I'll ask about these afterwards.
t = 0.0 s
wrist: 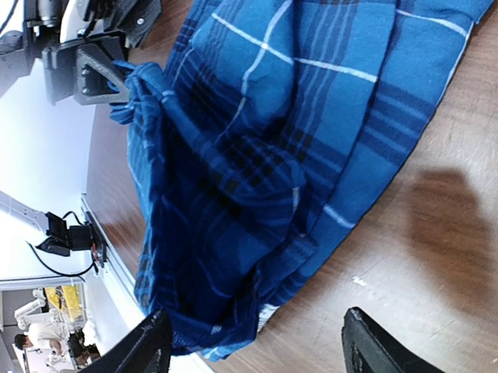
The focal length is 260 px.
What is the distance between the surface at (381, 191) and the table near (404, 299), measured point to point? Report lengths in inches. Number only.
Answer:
2.5
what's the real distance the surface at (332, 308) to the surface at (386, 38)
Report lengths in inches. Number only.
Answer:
6.4
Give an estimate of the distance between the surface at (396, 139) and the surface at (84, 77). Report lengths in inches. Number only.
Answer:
10.6
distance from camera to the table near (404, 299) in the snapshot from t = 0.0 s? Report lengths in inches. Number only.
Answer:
4.8
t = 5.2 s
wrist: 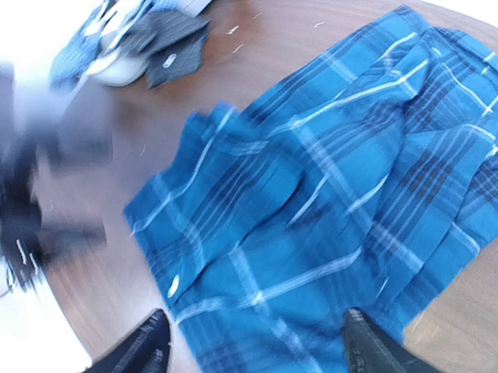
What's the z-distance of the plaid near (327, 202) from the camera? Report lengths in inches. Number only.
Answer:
7.7
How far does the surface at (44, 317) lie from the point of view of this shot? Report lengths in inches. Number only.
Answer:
12.3
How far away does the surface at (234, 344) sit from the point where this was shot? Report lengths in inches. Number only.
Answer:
7.1
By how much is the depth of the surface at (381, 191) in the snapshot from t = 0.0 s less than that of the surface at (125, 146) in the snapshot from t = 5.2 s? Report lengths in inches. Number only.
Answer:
9.3
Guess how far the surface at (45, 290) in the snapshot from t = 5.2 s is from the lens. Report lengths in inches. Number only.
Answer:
13.1
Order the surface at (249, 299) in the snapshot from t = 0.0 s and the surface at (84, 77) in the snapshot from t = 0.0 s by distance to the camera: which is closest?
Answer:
surface at (249, 299) in the snapshot from t = 0.0 s
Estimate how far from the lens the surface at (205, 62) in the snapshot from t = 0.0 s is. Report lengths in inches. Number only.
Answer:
7.7
